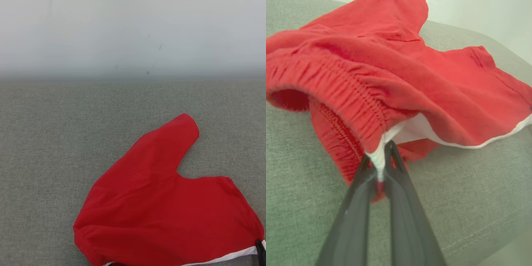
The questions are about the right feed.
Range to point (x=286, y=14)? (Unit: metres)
About 0.221 metres
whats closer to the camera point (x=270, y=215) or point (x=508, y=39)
Point (x=270, y=215)
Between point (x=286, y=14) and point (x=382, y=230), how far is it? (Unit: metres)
About 0.279 metres
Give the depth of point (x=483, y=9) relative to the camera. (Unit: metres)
About 0.755 metres
